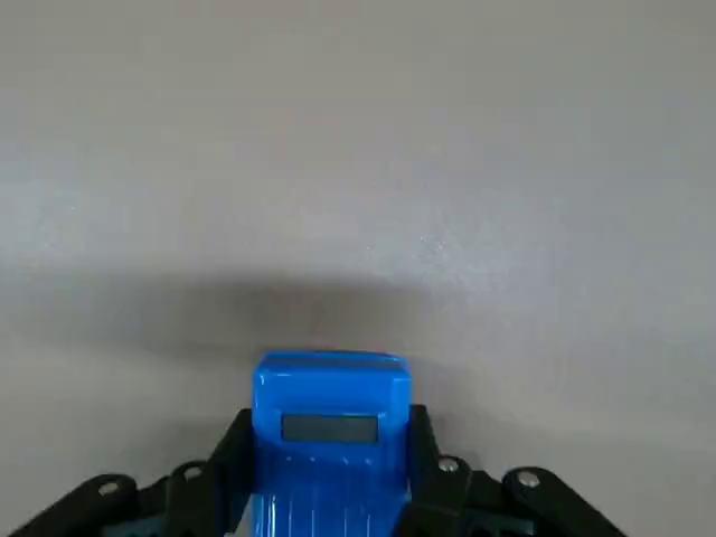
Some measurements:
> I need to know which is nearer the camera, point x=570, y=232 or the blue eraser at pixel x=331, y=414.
blue eraser at pixel x=331, y=414
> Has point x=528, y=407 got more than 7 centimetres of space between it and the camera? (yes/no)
Yes
